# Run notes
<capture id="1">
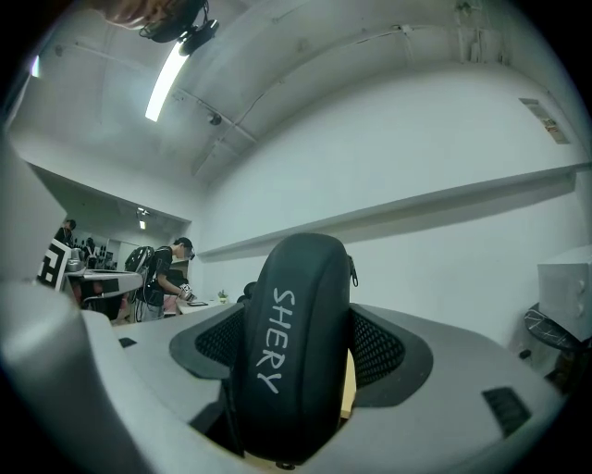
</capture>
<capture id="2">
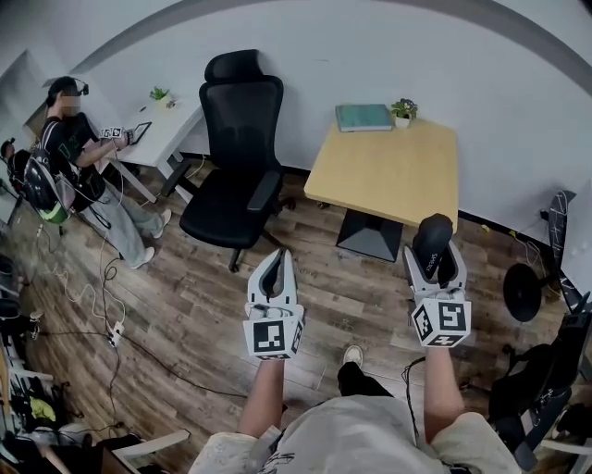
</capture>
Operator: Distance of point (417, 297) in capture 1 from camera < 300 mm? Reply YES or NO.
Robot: NO.
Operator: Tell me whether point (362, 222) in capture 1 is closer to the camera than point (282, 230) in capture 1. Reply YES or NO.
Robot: YES.
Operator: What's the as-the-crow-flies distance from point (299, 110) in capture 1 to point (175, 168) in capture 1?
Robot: About 2636 mm.
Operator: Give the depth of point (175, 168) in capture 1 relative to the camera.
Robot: About 2165 mm.
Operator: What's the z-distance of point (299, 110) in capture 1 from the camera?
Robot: About 1468 mm.
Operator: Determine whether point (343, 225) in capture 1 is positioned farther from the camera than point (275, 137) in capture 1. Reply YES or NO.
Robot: NO.
